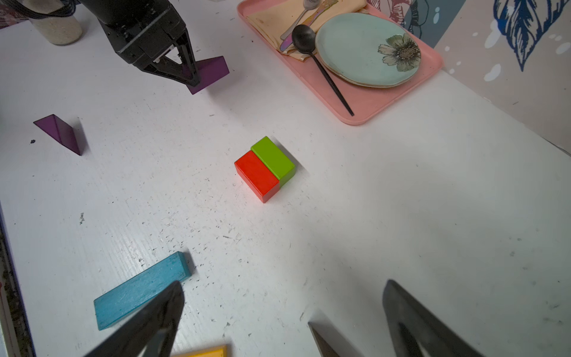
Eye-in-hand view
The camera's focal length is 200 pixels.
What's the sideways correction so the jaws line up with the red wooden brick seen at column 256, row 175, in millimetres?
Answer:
Left 37 millimetres.
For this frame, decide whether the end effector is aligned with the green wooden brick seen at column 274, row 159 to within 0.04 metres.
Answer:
Yes.
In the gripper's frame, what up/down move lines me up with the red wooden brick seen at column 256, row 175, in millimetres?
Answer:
Down 26 millimetres.
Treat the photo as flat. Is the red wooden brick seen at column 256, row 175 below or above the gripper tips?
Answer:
Above.
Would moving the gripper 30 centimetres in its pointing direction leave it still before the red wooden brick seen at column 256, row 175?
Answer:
No.
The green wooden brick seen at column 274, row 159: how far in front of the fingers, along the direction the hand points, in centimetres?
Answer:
Around 18.6 centimetres.
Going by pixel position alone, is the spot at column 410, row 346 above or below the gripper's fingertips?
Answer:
Below.
